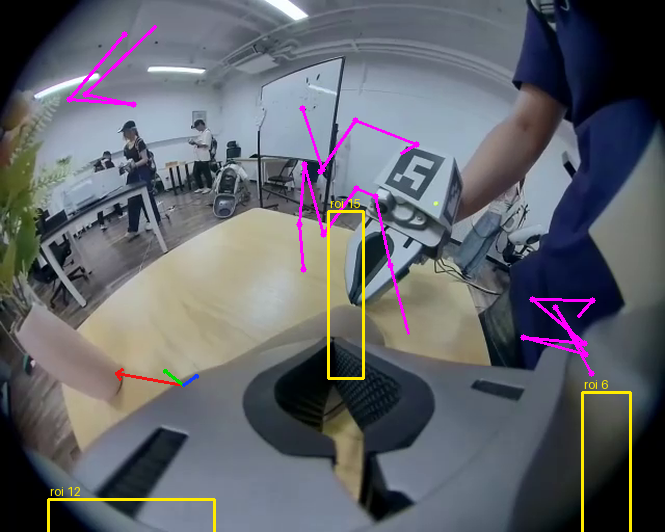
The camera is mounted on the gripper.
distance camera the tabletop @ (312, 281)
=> 246 mm
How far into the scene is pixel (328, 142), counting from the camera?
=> 1111 mm
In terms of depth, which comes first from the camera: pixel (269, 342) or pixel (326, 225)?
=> pixel (269, 342)
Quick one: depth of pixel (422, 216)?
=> 154 mm
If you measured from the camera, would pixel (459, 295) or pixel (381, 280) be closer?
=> pixel (381, 280)
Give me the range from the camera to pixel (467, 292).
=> 266 mm
